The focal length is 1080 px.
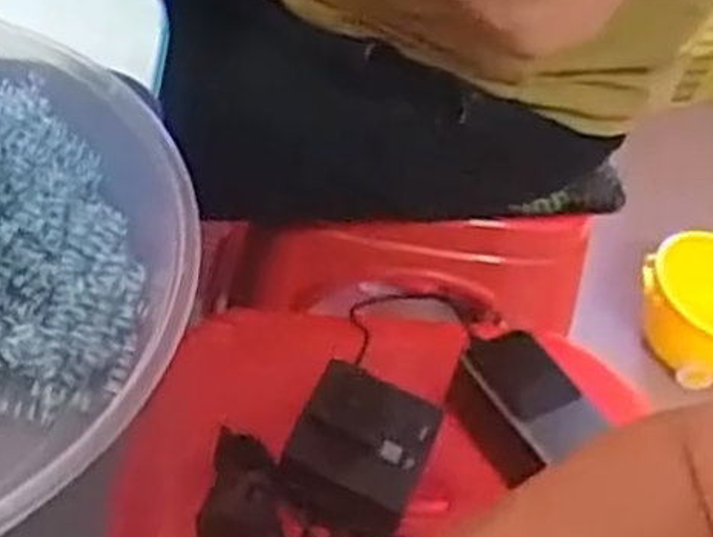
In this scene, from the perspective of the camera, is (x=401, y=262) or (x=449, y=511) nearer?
(x=449, y=511)

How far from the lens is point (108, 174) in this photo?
0.374 meters

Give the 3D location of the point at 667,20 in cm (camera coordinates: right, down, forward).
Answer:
(19.6, -15.9, 71.8)

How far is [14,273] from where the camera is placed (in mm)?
337

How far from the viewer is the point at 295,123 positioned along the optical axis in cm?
74.9

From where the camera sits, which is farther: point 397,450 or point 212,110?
point 212,110

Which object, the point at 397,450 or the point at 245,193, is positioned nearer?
the point at 397,450

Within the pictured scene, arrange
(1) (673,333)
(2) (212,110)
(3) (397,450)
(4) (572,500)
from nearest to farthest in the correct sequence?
(4) (572,500)
(3) (397,450)
(2) (212,110)
(1) (673,333)

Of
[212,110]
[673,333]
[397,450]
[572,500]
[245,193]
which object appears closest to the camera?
[572,500]

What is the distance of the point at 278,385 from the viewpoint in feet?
2.163

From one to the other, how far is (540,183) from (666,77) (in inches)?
4.86

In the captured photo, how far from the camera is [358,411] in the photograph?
635 millimetres

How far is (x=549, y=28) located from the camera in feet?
1.945

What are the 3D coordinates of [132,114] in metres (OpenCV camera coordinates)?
(-0.078, -0.053, 0.369)

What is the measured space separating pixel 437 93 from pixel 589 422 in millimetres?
220

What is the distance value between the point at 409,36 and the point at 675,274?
27.41 inches

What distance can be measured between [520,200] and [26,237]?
56.2cm

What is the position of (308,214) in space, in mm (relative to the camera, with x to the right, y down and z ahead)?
(-38, -42, 849)

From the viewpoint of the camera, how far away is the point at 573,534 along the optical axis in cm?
31.3

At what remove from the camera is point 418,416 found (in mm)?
648

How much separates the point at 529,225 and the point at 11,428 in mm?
623

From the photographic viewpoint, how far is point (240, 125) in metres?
0.752

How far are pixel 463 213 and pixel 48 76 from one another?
0.520 m
